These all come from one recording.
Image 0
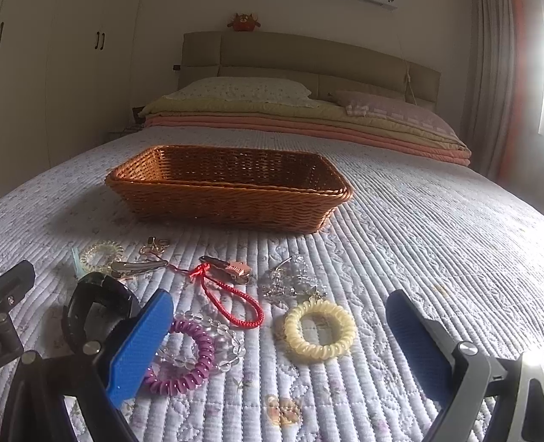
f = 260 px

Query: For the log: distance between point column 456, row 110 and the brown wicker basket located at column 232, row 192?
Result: Approx. 235.6 centimeters
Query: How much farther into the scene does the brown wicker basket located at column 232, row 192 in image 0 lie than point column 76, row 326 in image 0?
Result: Approx. 11.6 centimeters
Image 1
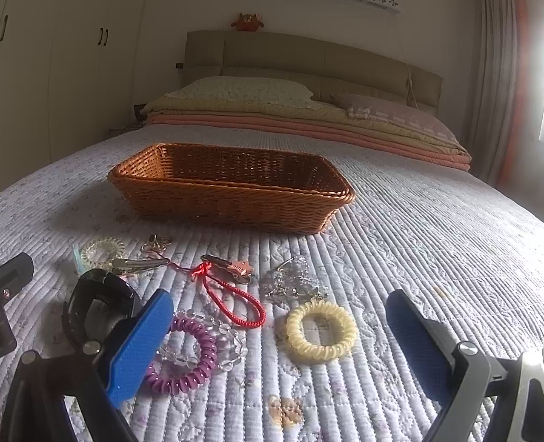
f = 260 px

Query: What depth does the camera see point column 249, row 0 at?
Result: Approx. 142.1 centimeters
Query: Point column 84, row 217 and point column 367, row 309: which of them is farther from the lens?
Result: Point column 84, row 217
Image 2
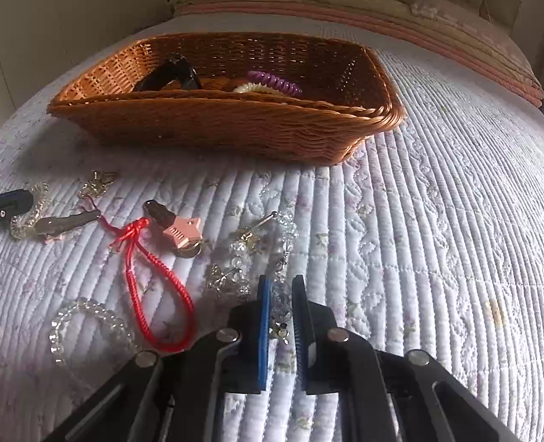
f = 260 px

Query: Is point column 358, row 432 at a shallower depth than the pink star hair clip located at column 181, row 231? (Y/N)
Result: Y
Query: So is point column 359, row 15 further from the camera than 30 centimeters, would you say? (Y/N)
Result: Y
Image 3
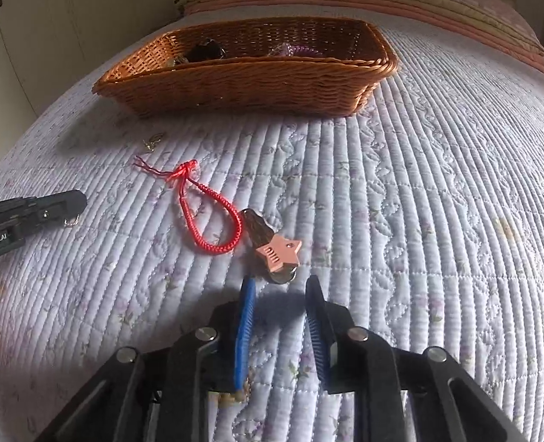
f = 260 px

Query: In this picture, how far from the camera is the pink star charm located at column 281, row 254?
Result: Approx. 13.8 centimeters
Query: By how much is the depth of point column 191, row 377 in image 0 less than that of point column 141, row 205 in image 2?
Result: 3.9 centimeters
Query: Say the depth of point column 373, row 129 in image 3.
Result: Approx. 20.6 centimeters
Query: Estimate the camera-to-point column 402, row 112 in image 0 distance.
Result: Approx. 115.9 centimeters
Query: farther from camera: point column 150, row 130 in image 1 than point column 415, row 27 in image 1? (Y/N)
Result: N
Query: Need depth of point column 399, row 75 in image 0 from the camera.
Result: Approx. 151.5 centimeters
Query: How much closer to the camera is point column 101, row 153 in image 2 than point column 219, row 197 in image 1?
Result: 6.6 centimeters
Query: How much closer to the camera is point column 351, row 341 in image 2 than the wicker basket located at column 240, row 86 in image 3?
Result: 11.7 centimeters
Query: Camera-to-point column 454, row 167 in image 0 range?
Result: Approx. 107.9 centimeters
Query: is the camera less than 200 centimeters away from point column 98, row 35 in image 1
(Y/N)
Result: Y
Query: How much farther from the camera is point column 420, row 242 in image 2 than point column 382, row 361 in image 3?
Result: 9.4 centimeters
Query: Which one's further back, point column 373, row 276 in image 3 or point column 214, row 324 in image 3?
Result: Point column 373, row 276 in image 3
